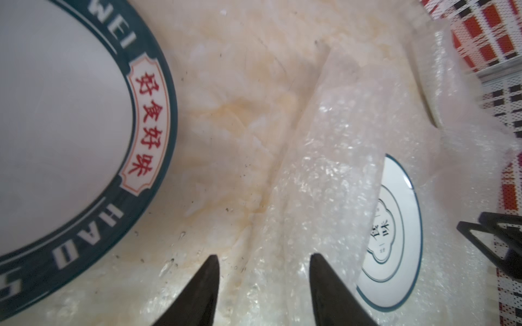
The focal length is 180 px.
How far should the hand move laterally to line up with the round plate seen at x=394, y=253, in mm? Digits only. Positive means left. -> -188
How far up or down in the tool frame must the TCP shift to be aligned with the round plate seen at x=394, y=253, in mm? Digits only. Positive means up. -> -141
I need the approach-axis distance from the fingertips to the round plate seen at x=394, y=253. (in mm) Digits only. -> 116
